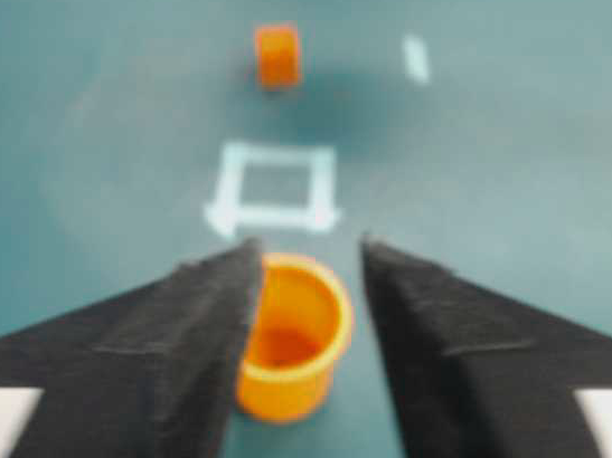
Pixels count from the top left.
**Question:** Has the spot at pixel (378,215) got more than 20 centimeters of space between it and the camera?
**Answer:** yes

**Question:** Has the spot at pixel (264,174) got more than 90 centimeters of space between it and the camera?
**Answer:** no

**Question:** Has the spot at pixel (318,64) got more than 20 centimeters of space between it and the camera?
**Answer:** yes

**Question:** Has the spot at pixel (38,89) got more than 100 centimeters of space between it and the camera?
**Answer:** no

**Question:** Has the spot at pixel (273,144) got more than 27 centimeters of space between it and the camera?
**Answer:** yes

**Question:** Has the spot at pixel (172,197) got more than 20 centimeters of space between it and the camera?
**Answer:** yes

